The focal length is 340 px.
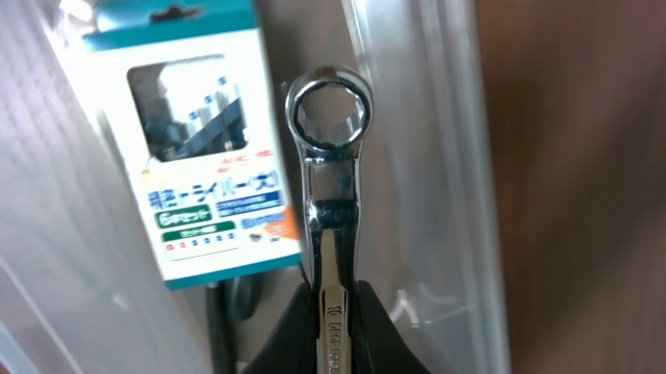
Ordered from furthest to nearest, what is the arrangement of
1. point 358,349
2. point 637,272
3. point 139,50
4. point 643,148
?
1. point 637,272
2. point 643,148
3. point 139,50
4. point 358,349

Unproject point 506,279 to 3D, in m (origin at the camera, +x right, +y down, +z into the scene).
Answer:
(0.142, 0.076, 0.270)

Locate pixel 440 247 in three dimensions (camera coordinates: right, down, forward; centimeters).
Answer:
(8.3, 4.6, 25.1)

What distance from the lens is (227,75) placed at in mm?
155

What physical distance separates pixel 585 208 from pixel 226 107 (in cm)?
27.3

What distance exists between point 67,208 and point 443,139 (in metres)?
0.241

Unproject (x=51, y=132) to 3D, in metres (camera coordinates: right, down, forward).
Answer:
(-0.158, -0.030, 0.189)

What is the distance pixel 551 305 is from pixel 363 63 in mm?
258

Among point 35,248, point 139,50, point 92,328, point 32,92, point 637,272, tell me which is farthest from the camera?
point 637,272

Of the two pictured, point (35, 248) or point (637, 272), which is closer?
point (35, 248)

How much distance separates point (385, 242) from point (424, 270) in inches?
1.62

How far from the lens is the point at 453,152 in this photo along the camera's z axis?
229 millimetres

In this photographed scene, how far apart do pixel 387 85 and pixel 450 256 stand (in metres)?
0.136

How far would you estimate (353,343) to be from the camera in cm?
6.3

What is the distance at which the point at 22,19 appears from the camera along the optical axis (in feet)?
0.562

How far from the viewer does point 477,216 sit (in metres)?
0.248

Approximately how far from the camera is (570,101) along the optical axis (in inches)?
9.08

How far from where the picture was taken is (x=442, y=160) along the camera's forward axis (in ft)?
0.755

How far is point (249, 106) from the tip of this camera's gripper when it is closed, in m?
0.105

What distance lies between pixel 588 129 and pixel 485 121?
0.082 metres

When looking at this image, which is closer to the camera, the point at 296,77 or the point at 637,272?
the point at 296,77

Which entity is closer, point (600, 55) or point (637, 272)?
point (600, 55)

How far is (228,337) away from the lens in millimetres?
243

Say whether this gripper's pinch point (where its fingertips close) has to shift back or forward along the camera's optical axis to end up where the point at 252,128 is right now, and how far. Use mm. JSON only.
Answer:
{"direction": "forward", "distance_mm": 69}

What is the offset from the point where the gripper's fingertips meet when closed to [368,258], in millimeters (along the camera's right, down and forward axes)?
(28, 18, 150)

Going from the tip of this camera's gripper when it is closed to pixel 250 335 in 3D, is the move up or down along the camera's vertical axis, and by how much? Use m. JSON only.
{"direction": "down", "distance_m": 0.076}

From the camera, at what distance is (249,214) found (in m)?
0.174
